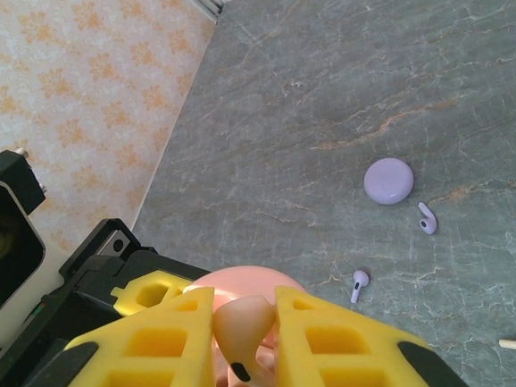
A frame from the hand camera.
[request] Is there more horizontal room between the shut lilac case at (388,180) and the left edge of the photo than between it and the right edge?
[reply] Yes.
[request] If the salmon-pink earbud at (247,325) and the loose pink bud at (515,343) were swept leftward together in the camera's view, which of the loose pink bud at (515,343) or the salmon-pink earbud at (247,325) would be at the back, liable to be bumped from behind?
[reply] The loose pink bud.
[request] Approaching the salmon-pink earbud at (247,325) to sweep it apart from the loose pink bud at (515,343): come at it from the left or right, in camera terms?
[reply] Right.
